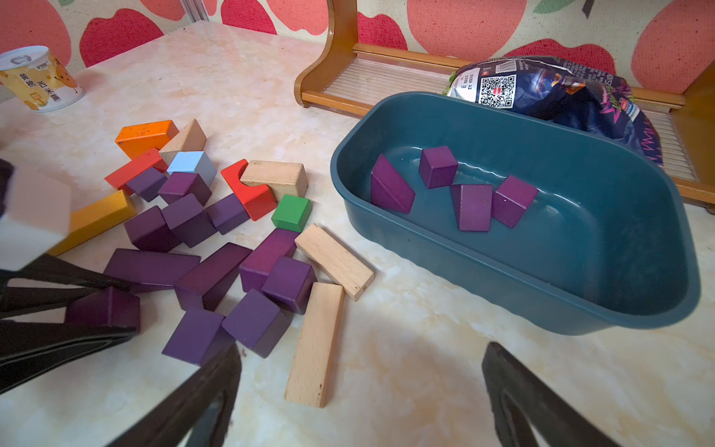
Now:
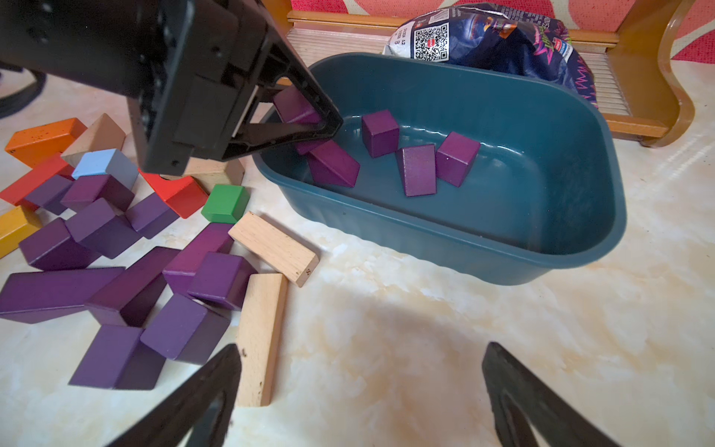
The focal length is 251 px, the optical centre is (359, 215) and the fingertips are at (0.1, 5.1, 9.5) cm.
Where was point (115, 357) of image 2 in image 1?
[201, 337]
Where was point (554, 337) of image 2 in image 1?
[609, 396]
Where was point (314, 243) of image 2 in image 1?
[370, 262]
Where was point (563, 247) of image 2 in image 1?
[624, 306]
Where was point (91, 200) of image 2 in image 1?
[182, 194]
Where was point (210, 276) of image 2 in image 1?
[282, 278]
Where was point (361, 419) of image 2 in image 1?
[410, 439]
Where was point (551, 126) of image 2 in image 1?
[614, 183]
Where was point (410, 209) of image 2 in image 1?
[464, 242]
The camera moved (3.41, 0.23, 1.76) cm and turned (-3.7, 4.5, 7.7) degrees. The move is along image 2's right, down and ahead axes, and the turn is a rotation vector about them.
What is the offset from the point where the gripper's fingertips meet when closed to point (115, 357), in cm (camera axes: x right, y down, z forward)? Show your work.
In image 1: (201, 337)
Lens distortion: small
Without the rotation = (201, 337) rotated by (3.7, -4.5, -7.7) degrees = (195, 345)
Shift in x = 195 − 115 = 80 px
Pixels from centre = 195 − 359 = -164 px
Depth = (focal length × move right − pixels from centre × move ahead) / shift = (251 × 3.41 − (-164) × 1.76) / 80 = (855.91 − (-288.64)) / 80 = 1144.55 / 80 = 14.3 cm
Right of the camera ≈ -14.0 cm
Down from the camera ≈ 7.7 cm
From the fingertips = (right, down, depth) − fingertips = (-14.0, 7.7, 14.3) − (0.1, 5.1, 9.5) = (-14.1, 2.6, 4.8) cm
Between the fingers? no
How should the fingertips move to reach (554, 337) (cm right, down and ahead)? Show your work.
In image 1: (609, 396)
Lens distortion: small
Without the rotation = (609, 396) rotated by (3.7, -4.5, -7.7) degrees = (583, 331)
Shift in x = 583 − 554 = 29 px
Pixels from centre = 583 − 359 = 224 px
Depth = (focal length × move right − pixels from centre × move ahead) / shift = (251 × 3.41 − 224 × 1.76) / 29 = (855.91 − 394.24) / 29 = 461.67 / 29 = 15.9 cm
Right of the camera ≈ 12.4 cm
Down from the camera ≈ 7.3 cm
From the fingertips = (right, down, depth) − fingertips = (12.4, 7.3, 15.9) − (0.1, 5.1, 9.5) = (12.3, 2.2, 6.4) cm
Between the fingers? no
